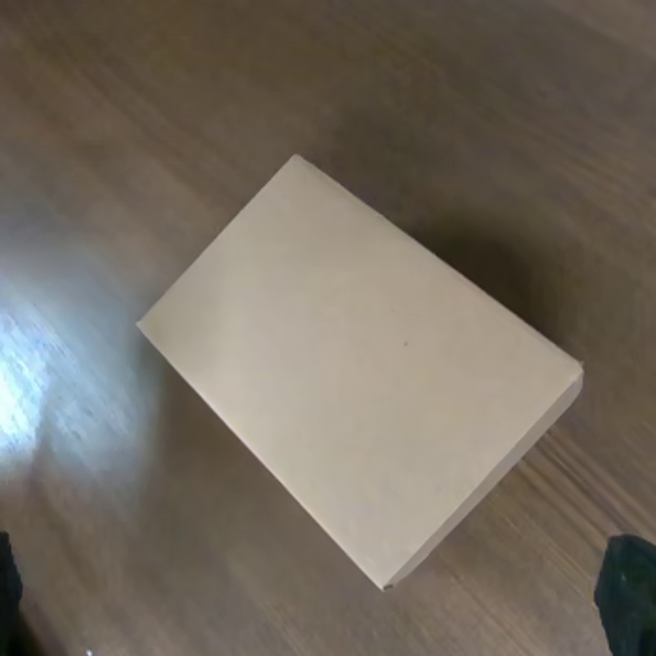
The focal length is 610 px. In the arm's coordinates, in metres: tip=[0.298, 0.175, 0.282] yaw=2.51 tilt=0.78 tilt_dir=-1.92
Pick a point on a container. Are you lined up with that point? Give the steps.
Container: at (365, 358)
Spot straight below the gripper: (429, 543)
Gap right in the picture ≈ -0.027 m
Gap up in the picture ≈ 0.087 m
Picture right, in the arm's axes = (cos(yaw), sin(yaw)) = (cos(2.51), sin(2.51)) = (-0.807, 0.590)
Picture up, in the arm's axes = (-sin(yaw), cos(yaw)) = (-0.590, -0.807)
Move = gap right · picture right + gap up · picture up = -0.027 · (-0.807, 0.590) + 0.087 · (-0.590, -0.807) = (-0.030, -0.086) m
Target = tip + move = (0.298, 0.175) + (-0.030, -0.086) = (0.268, 0.089) m
Distance to move = √((-0.030)² + (-0.086)²) = 0.091 m
Lined up (within 0.02 m)? 0.091 ≥ 0.02, so no
